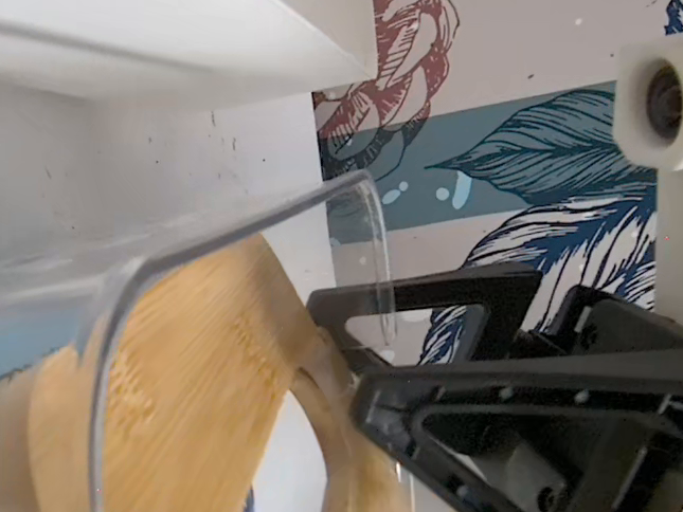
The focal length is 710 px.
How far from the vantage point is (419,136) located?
685 mm

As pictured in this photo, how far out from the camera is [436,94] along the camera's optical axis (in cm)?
67.6

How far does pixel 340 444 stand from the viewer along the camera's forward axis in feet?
0.67

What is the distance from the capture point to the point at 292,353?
8.07 inches

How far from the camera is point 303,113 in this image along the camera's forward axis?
585 mm

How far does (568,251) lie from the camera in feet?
2.22

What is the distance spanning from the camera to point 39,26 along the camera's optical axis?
0.17 metres

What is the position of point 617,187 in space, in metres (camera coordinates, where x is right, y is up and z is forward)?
(0.197, 0.045, 0.663)

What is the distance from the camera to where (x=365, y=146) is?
694 millimetres

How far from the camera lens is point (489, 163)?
677mm
